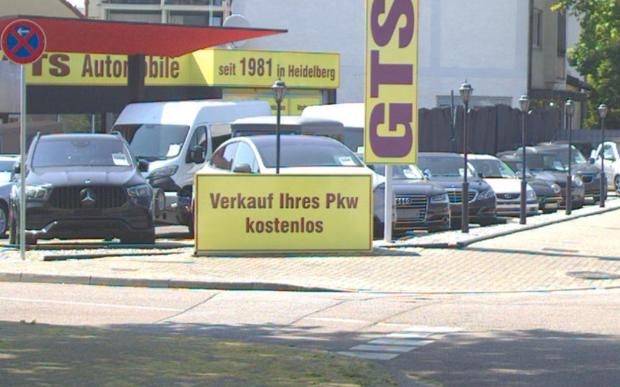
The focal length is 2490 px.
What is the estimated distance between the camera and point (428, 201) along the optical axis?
41.0 meters

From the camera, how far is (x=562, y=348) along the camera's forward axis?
758 inches

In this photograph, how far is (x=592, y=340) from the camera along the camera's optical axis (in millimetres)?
19968

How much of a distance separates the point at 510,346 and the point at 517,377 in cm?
256

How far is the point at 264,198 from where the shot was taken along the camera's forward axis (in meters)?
33.3

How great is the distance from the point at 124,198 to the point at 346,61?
35527 millimetres

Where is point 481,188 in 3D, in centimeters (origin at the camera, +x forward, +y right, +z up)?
(4641, 320, 9)

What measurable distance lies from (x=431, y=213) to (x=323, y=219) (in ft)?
25.8

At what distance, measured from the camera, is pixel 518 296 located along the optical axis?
27.1 metres

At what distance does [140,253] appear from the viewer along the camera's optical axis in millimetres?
33457

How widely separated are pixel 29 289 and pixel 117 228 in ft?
27.3

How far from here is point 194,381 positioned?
15.1 meters

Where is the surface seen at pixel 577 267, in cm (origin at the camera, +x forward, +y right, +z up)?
(3208, 345, -95)

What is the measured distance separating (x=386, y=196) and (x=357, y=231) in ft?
2.02

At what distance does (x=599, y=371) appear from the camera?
17395 mm

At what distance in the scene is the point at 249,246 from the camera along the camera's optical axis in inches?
1310

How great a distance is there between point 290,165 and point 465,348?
1801 cm

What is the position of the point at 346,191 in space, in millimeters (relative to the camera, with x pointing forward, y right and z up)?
(33394, 489, 19)
